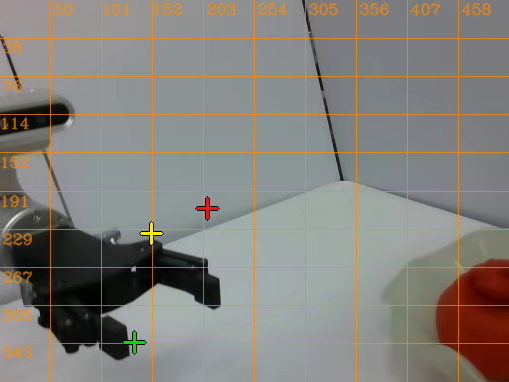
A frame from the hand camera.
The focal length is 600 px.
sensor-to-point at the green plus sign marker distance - 23.7 inches
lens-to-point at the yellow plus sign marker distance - 34.4 inches
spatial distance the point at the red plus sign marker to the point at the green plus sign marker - 12.6 inches
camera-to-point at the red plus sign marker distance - 35.1 inches
